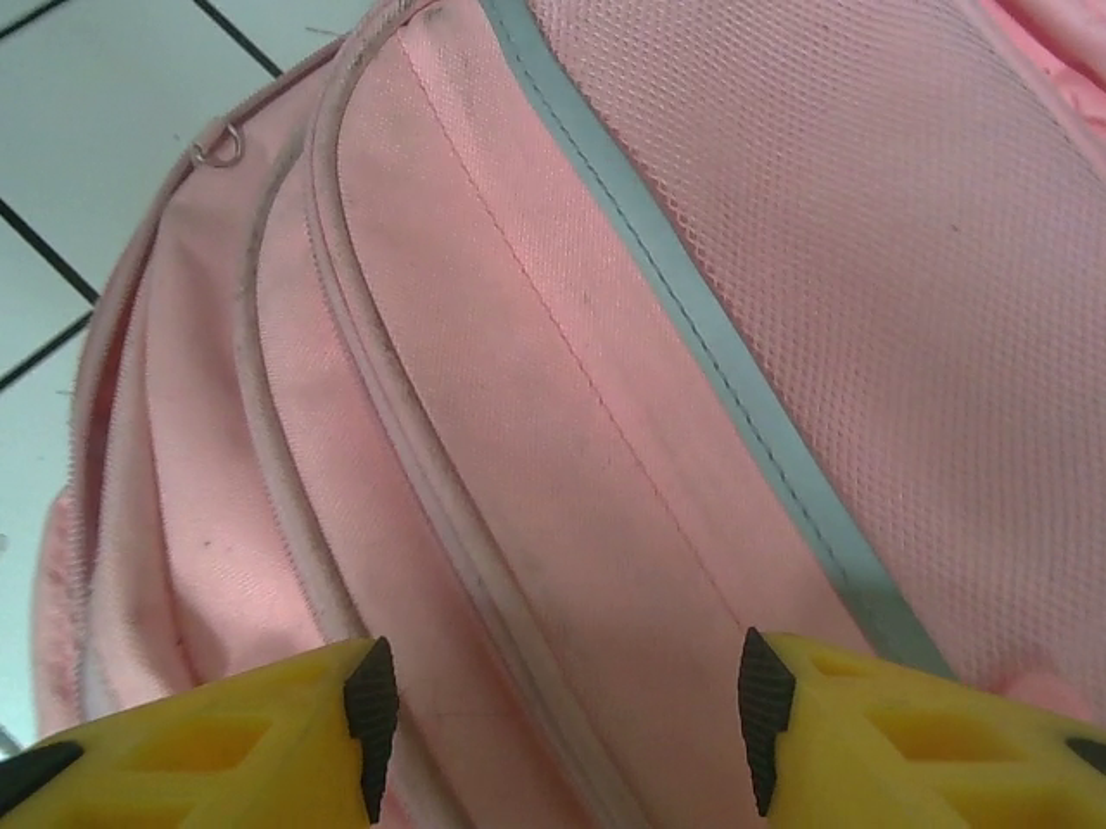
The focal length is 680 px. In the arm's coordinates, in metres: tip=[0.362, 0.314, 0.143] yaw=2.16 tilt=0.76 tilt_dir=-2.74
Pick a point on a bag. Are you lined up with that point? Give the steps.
Bag: pixel (559, 344)
Going straight down, the gripper lands at: (547, 665)
Gap right in the image ≈ 0.002 m
Gap up in the image ≈ 0.055 m
Image right, in the arm's axes = (cos(yaw), sin(yaw)) = (cos(2.16), sin(2.16)) = (-0.556, 0.831)
Image up, in the arm's axes = (-sin(yaw), cos(yaw)) = (-0.831, -0.556)
Move = gap right * image right + gap up * image up = 0.002 * (-0.556, 0.831) + 0.055 * (-0.831, -0.556) = (-0.047, -0.029) m
New position = tip + move = (0.362, 0.314) + (-0.047, -0.029) = (0.315, 0.285) m
Distance to move = sqrt((-0.047)^2 + (-0.029)^2) = 0.055 m
Lined up (within 0.02 m)? 0.055 >= 0.02, so no
